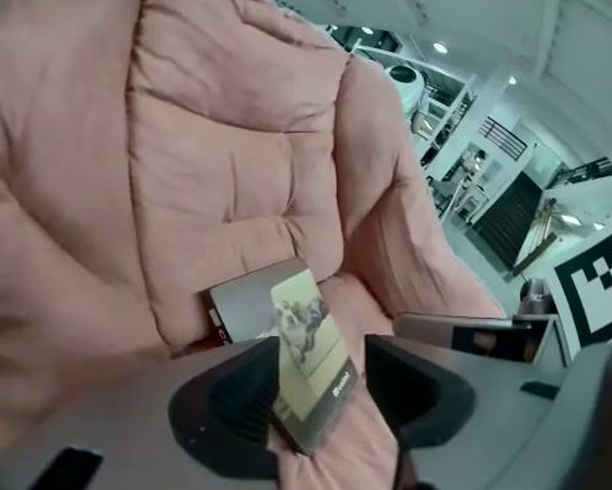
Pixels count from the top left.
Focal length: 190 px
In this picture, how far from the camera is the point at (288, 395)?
182mm
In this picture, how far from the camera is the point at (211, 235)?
224mm
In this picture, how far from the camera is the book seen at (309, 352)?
229mm
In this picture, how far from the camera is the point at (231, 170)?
231mm
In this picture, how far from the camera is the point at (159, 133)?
153mm
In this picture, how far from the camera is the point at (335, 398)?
221mm
